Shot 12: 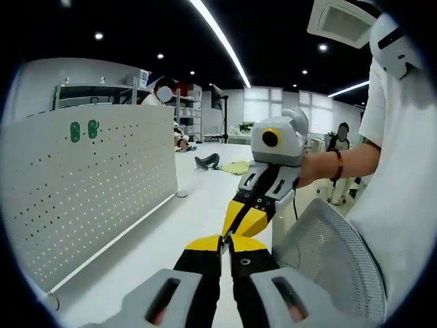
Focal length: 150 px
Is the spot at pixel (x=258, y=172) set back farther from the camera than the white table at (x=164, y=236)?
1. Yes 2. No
2. No
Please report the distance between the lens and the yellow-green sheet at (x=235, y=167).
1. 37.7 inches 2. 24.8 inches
1. 37.7 inches
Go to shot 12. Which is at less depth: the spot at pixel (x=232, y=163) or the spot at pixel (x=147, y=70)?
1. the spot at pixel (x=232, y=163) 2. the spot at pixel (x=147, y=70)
1. the spot at pixel (x=232, y=163)
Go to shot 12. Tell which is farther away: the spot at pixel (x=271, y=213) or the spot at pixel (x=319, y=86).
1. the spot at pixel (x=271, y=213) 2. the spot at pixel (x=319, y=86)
2. the spot at pixel (x=319, y=86)
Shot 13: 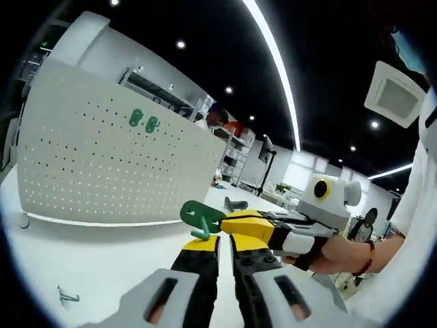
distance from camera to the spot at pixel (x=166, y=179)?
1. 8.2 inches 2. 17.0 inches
2. 17.0 inches
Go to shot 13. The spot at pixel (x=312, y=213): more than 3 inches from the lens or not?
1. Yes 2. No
1. Yes
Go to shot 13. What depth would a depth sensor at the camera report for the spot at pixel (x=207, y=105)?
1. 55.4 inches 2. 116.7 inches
2. 116.7 inches
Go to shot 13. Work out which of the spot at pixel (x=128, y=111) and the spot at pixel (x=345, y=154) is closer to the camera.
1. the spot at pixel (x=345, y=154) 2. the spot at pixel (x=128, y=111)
2. the spot at pixel (x=128, y=111)
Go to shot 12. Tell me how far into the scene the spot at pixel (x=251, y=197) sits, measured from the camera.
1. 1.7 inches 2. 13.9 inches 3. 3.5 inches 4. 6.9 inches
4. 6.9 inches
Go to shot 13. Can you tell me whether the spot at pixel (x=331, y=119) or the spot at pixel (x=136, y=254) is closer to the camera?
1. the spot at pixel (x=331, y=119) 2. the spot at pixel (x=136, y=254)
2. the spot at pixel (x=136, y=254)
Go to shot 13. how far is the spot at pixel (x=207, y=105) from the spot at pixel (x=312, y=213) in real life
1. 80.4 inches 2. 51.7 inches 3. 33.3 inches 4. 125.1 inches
4. 125.1 inches
